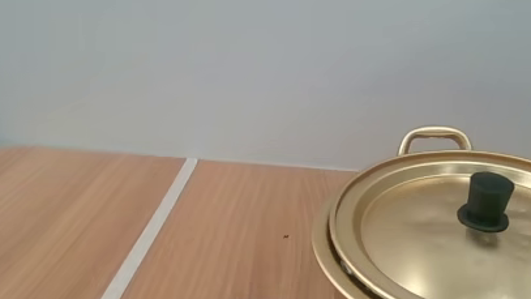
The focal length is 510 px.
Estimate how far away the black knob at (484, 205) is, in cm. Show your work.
Physical size ≈ 3.2 cm
Edges: (481, 230), (489, 173)
Size in pixels = √((489 − 481)² + (230 − 173)²) = 58 px
Depth = focal length × physical size / size in pixels = 510 × 3.2 / 58 = 28.1 cm
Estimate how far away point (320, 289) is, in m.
0.343
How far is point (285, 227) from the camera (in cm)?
40.5
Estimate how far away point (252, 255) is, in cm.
37.2
